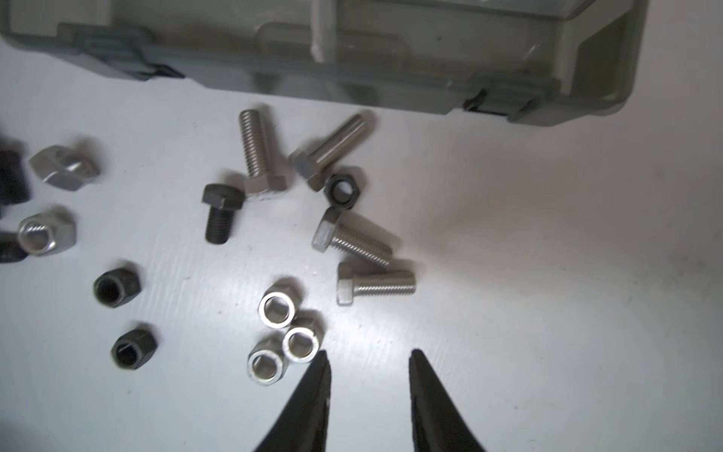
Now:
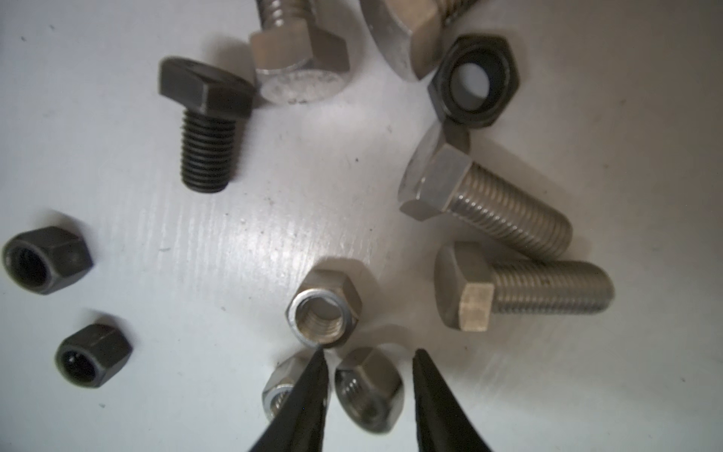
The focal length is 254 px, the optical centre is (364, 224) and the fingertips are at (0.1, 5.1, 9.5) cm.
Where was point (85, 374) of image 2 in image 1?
[129, 360]
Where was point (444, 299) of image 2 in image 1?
[335, 291]
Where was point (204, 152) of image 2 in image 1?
[218, 225]
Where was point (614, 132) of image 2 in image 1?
[412, 207]
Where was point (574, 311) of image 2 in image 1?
[398, 293]
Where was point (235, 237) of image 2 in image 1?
[230, 268]
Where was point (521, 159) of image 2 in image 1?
[373, 222]
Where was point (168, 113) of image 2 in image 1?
[199, 208]
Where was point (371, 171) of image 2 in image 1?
[303, 230]
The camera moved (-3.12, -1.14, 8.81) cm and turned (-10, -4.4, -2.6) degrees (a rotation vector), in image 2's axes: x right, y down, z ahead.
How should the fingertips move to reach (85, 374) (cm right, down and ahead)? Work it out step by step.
In image 1: (129, 360)
Lens distortion: small
Without the rotation = (129, 360) rotated by (10, 4.4, 2.6) degrees = (172, 292)
Shift in x = 172 - 85 = 87 px
Pixels from centre = 172 - 364 = -192 px
Depth = (focal length * move right - pixels from centre * move ahead) / shift = (254 * (-3.12) - (-192) * 8.81) / 87 = (-792.48 - (-1691.52)) / 87 = 899.04 / 87 = 10.3 cm
Right of the camera ≈ -11.4 cm
Down from the camera ≈ 5.7 cm
Offset = (right, down, depth) - fingertips = (-11.4, 5.7, 10.3) - (0.1, 5.1, 9.5) = (-11.5, 0.6, 0.8) cm
Between the fingers? no
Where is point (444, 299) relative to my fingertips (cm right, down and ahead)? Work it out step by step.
In image 1: (335, 291)
Lens distortion: small
Without the rotation = (335, 291) rotated by (10, 4.4, 2.6) degrees = (353, 244)
Shift in x = 353 - 444 = -91 px
Pixels from centre = 353 - 364 = -11 px
Depth = (focal length * move right - pixels from centre * move ahead) / shift = (254 * (-3.12) - (-11) * 8.81) / (-91) = (-792.48 - (-96.91)) / (-91) = -695.57 / (-91) = 7.6 cm
Right of the camera ≈ 2.4 cm
Down from the camera ≈ 2.1 cm
Offset = (right, down, depth) - fingertips = (2.4, 2.1, 7.6) - (0.1, 5.1, 9.5) = (2.3, -3.0, -1.9) cm
Between the fingers? no
